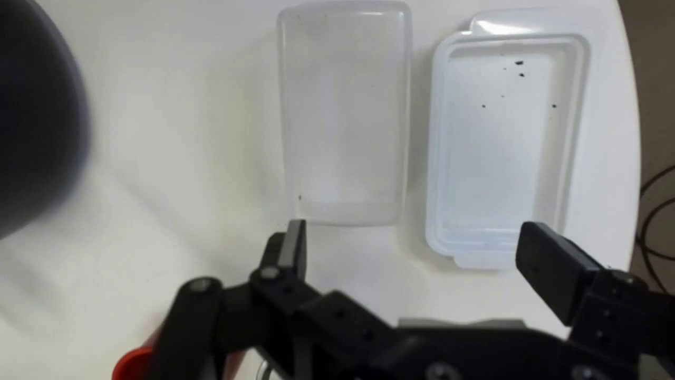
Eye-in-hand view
which one is more distant the spot at pixel (329, 187) or the spot at pixel (69, 226) The spot at pixel (69, 226)
